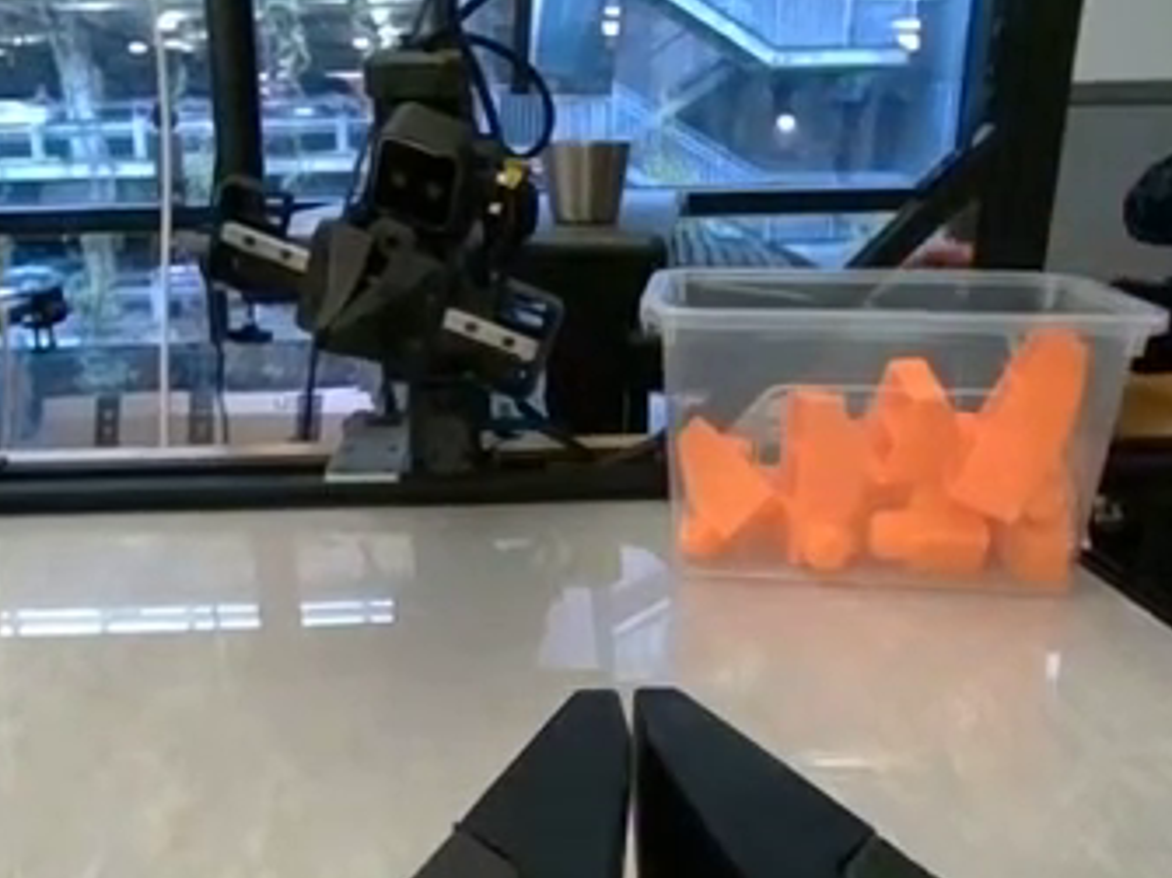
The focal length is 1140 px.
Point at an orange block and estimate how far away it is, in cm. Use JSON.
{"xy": [1019, 449], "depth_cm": 57.0}
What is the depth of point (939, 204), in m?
0.759
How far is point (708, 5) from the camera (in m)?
2.695
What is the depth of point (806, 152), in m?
2.814
